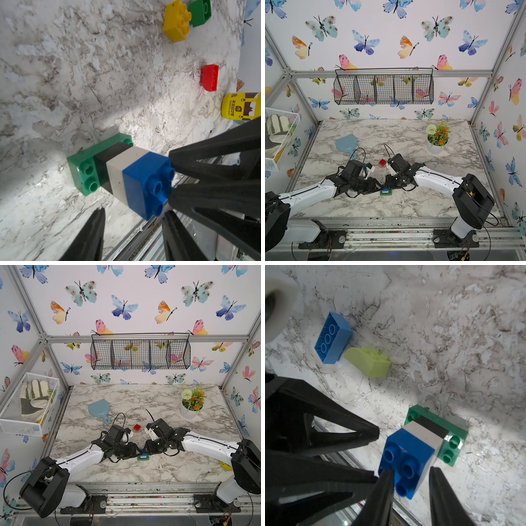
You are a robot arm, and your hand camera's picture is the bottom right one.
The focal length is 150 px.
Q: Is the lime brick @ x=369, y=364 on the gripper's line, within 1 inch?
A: No.
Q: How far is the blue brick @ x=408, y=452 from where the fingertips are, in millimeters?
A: Approximately 17 millimeters.
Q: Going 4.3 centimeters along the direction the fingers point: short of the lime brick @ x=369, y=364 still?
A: Yes.
